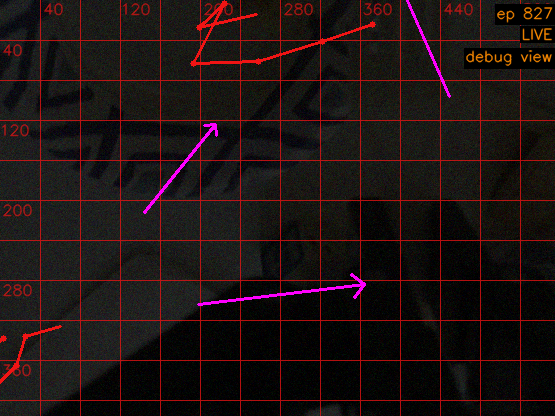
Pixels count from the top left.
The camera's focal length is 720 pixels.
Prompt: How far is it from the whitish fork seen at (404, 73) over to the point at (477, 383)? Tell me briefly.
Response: About 6.6 cm apart.

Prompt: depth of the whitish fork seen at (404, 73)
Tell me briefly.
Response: I'd estimate 15.6 cm.

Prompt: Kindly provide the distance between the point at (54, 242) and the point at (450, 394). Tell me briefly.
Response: Approximately 30.4 cm.

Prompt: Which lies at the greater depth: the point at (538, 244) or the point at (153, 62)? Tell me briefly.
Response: The point at (538, 244) is further.

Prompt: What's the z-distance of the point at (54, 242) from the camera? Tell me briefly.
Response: Approximately 36.4 cm.

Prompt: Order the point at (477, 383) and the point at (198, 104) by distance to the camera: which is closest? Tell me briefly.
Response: The point at (477, 383) is closest.

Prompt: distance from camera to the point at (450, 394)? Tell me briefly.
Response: I'd estimate 9.1 cm.

